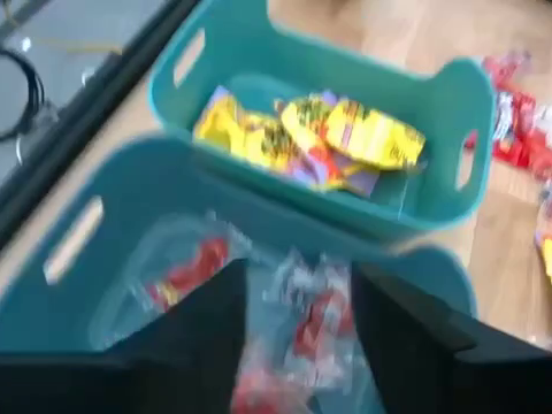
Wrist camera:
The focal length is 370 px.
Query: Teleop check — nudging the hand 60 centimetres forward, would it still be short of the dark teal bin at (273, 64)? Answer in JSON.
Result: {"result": false}
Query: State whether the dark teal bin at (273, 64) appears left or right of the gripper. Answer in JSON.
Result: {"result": "left"}
